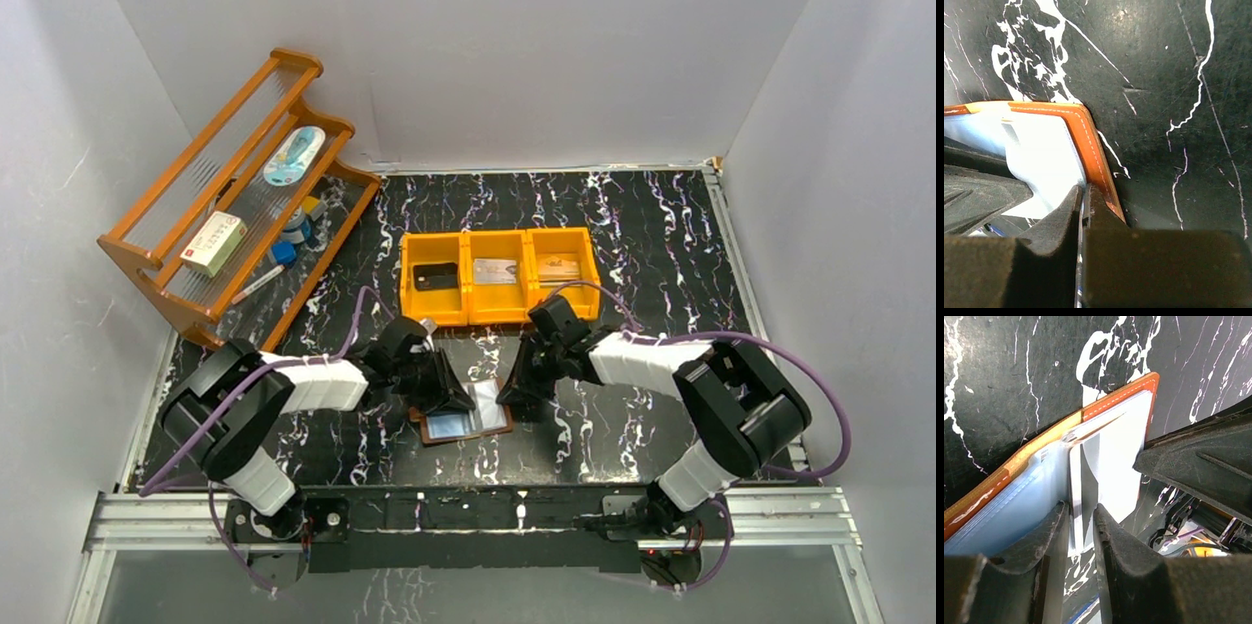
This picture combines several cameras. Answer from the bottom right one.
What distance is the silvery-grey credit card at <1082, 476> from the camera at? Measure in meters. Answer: 0.137 meters.
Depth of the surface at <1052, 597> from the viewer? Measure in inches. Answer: 3.2 inches.
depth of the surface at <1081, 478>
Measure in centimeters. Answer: 13.7 centimeters.
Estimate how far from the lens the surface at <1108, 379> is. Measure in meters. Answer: 0.125 meters.
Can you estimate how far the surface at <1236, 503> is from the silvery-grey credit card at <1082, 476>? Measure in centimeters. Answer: 9.5 centimeters.
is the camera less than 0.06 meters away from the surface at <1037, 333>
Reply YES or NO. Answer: NO.
